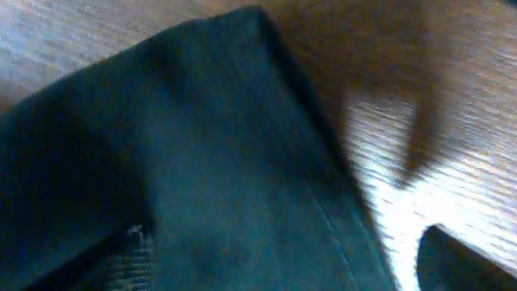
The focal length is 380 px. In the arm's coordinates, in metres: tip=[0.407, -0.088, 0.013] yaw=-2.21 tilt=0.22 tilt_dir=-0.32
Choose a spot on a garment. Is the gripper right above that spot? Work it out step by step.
Garment: pixel (178, 141)
Going straight down, the gripper lands at: (283, 220)
Gap right in the picture ~ -0.029 m
Gap up in the picture ~ 0.022 m
Picture right, in the arm's axes = (cos(yaw), sin(yaw)) = (cos(-2.21), sin(-2.21)) = (-0.597, -0.803)
Picture up, in the arm's axes = (-sin(yaw), cos(yaw)) = (0.803, -0.597)
Move = gap right * picture right + gap up * picture up = -0.029 * (-0.597, -0.803) + 0.022 * (0.803, -0.597) = (0.035, 0.010) m
Goal = tip + move = (0.407, -0.088) + (0.035, 0.010) = (0.442, -0.078) m
Length of the move = sqrt(0.035**2 + 0.010**2) = 0.036 m
Lined up (within 0.02 m)? 0.036 >= 0.02, so no
